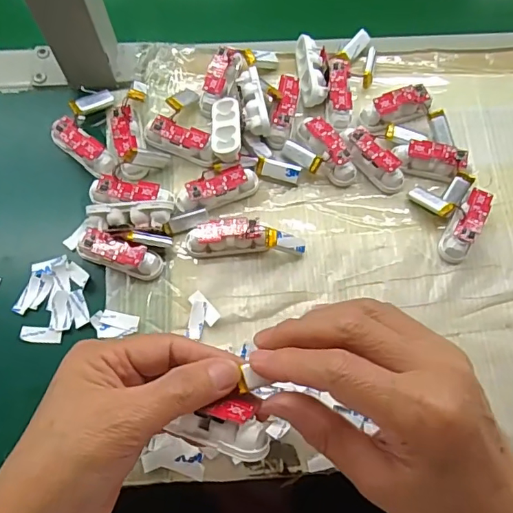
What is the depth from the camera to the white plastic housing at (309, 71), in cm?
38.8
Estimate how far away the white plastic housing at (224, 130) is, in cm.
36.1
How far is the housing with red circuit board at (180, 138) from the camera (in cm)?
36.7
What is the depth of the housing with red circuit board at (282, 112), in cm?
37.3
